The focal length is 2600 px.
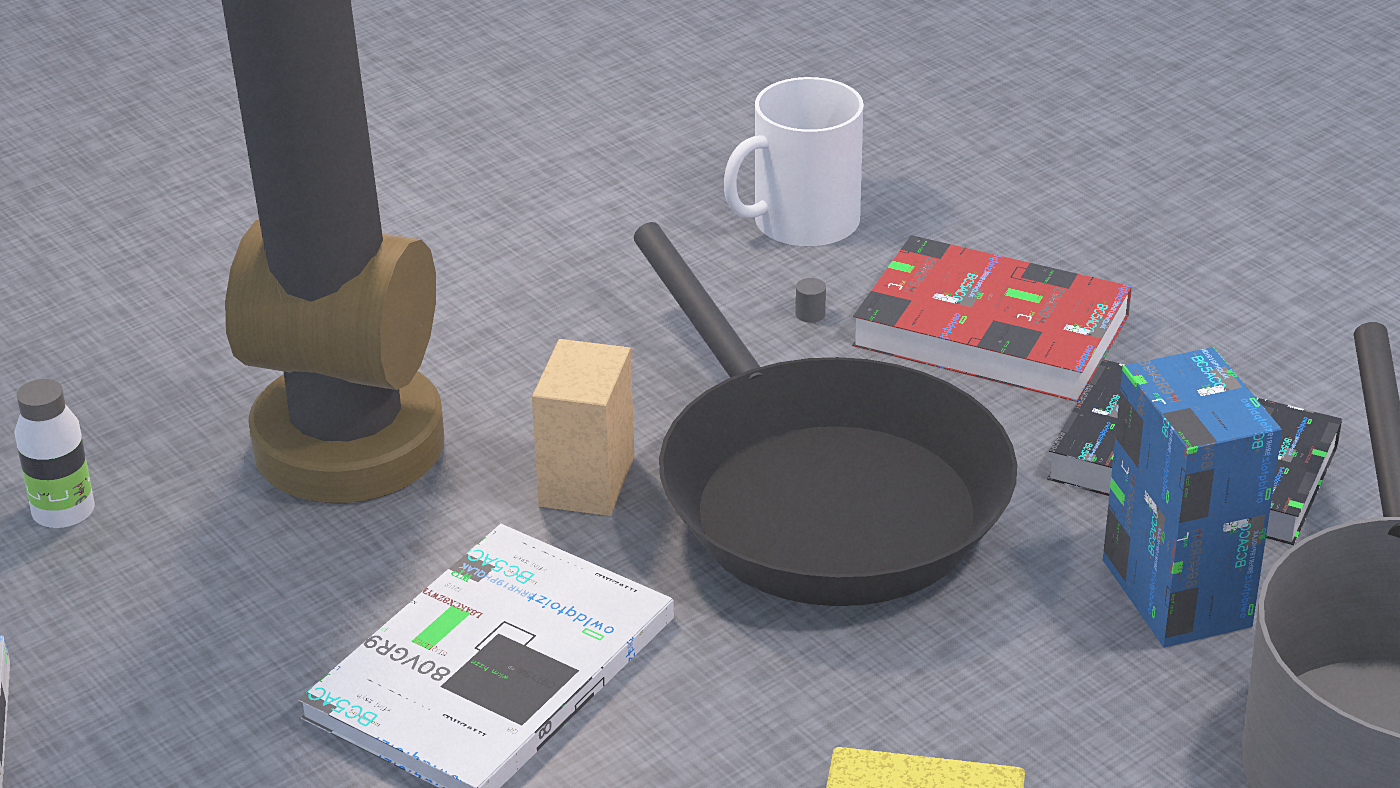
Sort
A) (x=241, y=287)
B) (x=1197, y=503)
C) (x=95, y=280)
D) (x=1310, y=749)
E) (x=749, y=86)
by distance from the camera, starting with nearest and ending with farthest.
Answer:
1. (x=1310, y=749)
2. (x=1197, y=503)
3. (x=241, y=287)
4. (x=95, y=280)
5. (x=749, y=86)

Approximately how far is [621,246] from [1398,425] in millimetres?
661

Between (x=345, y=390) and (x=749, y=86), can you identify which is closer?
(x=345, y=390)

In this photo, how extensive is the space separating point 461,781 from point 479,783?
1.1 centimetres

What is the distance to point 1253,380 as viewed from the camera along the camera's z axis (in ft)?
6.190

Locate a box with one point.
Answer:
(583, 427)

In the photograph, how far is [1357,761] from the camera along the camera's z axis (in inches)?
57.05

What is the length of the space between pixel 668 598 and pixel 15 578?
43.7cm

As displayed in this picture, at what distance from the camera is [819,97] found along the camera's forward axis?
204.9 cm

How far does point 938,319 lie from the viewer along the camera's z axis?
190.7 cm

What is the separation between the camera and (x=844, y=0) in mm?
2366

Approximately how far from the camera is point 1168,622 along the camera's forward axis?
1643 millimetres

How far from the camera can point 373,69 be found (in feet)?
7.460

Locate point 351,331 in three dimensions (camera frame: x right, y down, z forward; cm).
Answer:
(-22.9, -4.1, 170.9)

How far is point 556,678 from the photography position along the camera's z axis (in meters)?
1.616

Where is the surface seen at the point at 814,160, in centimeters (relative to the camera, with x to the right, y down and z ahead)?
(8.8, -17.9, 199.1)

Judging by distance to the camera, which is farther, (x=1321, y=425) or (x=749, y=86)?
(x=749, y=86)

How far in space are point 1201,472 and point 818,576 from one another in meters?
0.250
